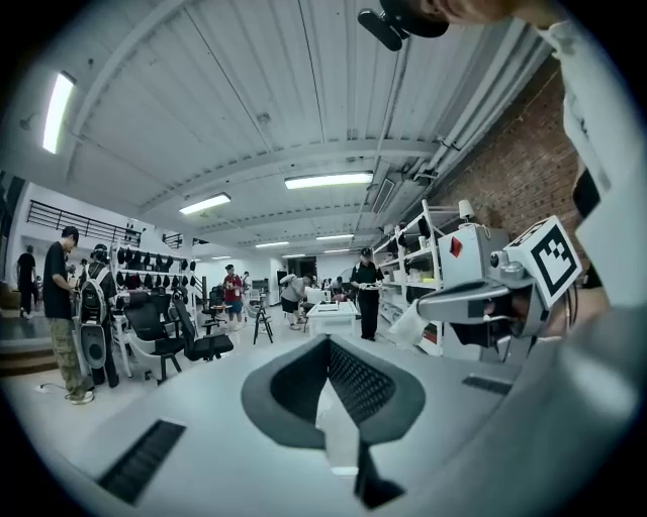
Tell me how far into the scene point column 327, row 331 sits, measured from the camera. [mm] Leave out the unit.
1734
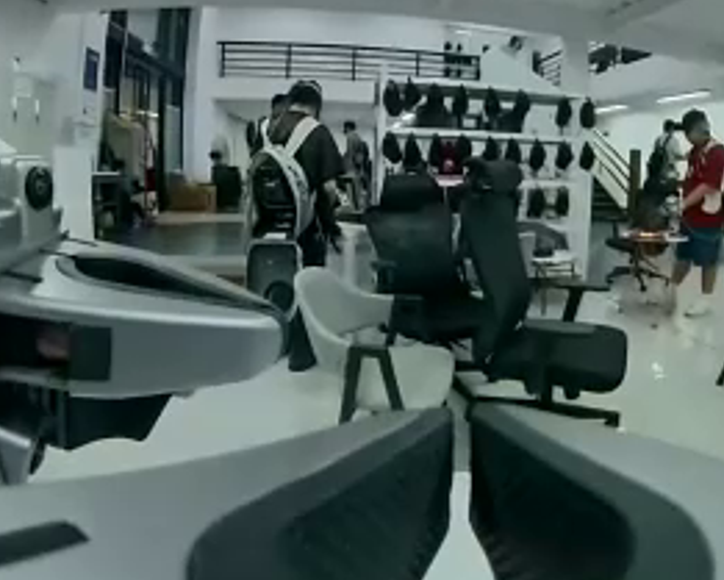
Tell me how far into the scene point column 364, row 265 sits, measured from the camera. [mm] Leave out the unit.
2435
